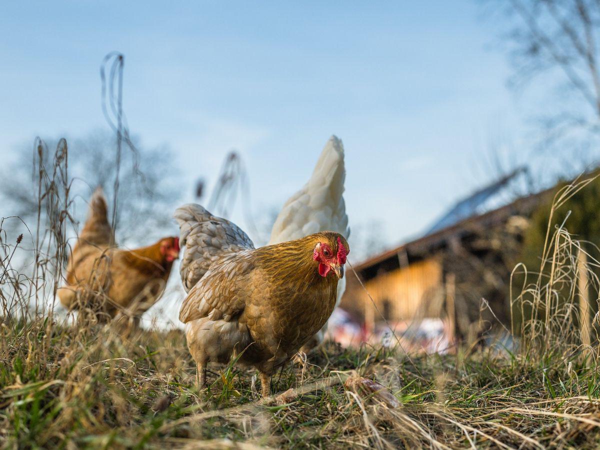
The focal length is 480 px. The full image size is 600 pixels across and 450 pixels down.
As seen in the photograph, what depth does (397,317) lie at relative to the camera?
14.3m

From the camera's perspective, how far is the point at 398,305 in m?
14.9

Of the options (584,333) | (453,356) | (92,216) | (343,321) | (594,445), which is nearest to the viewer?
(594,445)

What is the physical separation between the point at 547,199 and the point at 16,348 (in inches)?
293

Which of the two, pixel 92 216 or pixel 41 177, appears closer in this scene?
pixel 41 177

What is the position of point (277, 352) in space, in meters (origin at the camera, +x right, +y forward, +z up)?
(-0.12, 2.61, -0.69)

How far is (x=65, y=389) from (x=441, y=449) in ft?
4.48

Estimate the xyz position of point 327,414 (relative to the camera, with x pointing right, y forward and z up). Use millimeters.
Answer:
(119, 2104, -827)

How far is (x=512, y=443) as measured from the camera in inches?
75.0

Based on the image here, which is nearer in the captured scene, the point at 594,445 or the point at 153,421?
the point at 153,421

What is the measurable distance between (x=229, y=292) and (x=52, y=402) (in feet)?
3.86

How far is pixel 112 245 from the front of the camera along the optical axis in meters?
3.27

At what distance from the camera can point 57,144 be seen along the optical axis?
252 centimetres

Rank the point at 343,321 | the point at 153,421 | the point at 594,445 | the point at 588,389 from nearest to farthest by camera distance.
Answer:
1. the point at 153,421
2. the point at 594,445
3. the point at 588,389
4. the point at 343,321

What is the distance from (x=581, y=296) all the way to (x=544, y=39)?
13816 mm

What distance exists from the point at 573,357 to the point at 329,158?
7.98ft

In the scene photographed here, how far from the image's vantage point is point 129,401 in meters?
1.94

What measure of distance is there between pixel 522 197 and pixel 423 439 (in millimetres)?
10736

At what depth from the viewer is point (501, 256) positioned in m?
12.4

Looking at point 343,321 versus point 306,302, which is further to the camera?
point 343,321

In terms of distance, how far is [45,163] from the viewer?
2631mm

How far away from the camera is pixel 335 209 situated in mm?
4445

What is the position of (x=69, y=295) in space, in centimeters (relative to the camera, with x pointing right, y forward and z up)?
(-227, 473, -70)
